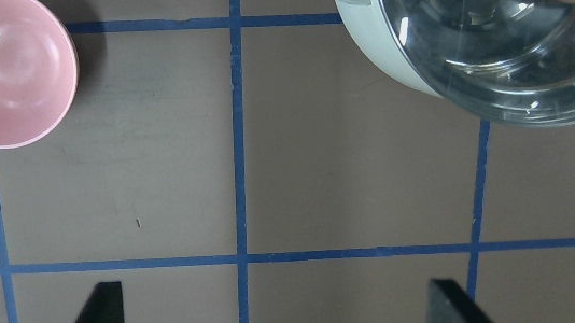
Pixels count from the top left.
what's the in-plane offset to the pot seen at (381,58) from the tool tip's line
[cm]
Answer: right by 10.2 and up by 7.6
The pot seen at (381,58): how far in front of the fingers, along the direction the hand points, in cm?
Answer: 23.4
